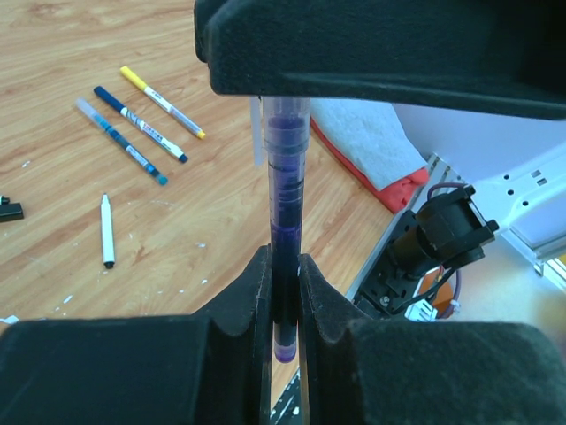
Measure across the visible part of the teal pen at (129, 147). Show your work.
Physical size ≈ 14.4 cm
Opposite edges: (77, 99), (166, 182)
Size in the image = √((166 − 77)² + (182 − 99)²) = 122 px
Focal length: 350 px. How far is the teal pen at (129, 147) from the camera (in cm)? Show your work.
Depth = focal length × physical size ÷ size in the image = 350 × 14.4 ÷ 122 = 41.3 cm
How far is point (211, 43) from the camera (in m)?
0.059
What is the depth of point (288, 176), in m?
0.088
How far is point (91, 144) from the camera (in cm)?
39.2
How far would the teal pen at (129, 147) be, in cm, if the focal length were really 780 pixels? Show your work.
Depth = focal length × physical size ÷ size in the image = 780 × 14.4 ÷ 122 = 92.1 cm
